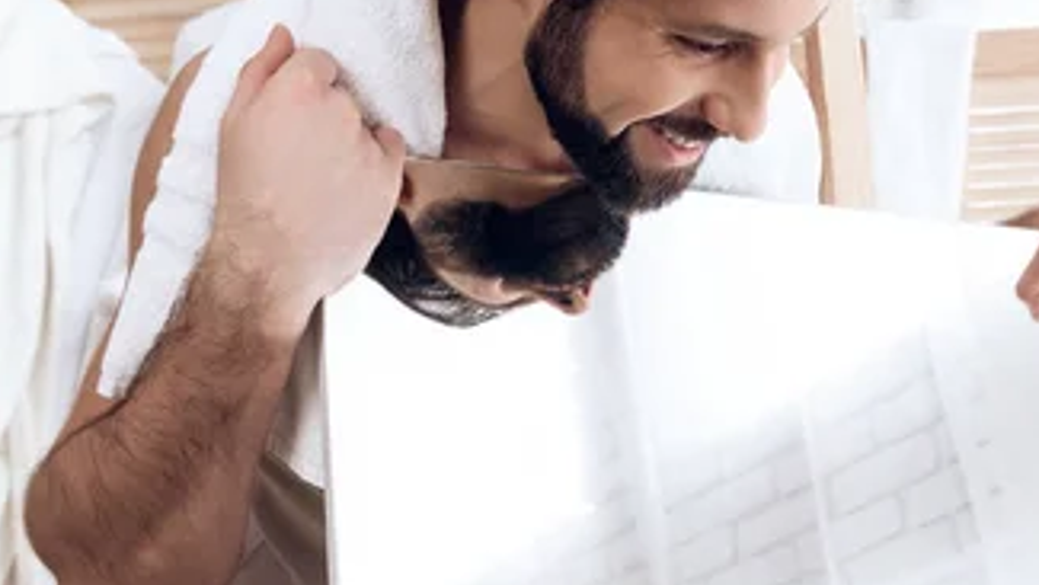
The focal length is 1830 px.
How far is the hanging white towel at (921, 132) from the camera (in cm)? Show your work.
Edges: (923, 21), (907, 216)
Actual span ≈ 20.3 cm
Span in pixels = √((923 − 907)² + (216 − 21)²) = 196 px
Depth = focal length × actual span / span in pixels = 1830 × 20.3 / 196 = 189.5 cm
